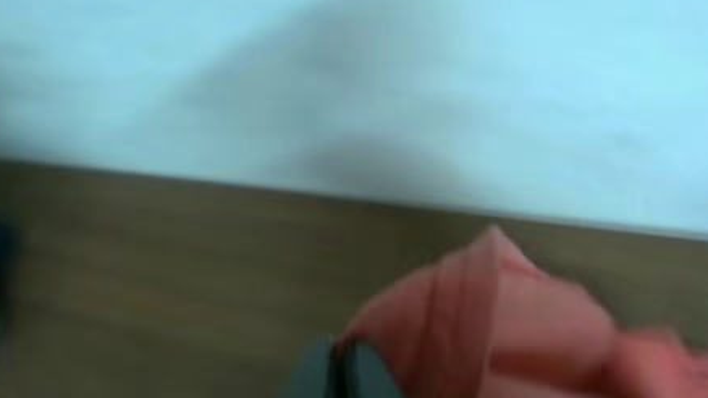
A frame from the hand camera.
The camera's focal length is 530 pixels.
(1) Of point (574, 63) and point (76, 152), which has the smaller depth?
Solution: Point (574, 63)
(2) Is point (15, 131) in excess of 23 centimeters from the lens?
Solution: Yes
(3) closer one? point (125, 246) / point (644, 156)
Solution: Point (644, 156)
